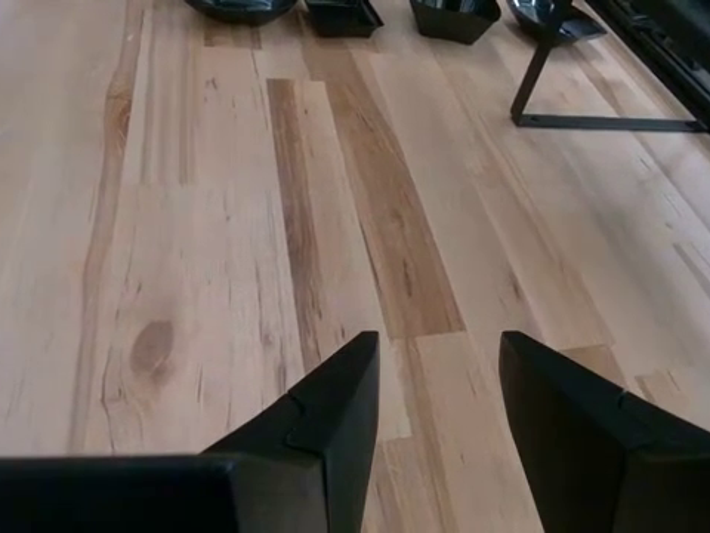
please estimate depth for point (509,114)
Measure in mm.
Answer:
394
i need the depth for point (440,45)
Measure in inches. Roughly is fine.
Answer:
18
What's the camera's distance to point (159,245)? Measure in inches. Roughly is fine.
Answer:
10
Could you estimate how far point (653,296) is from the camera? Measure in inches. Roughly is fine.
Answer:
11
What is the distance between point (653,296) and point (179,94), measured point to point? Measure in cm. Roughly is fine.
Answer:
34
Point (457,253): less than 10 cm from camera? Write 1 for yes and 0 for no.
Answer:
0
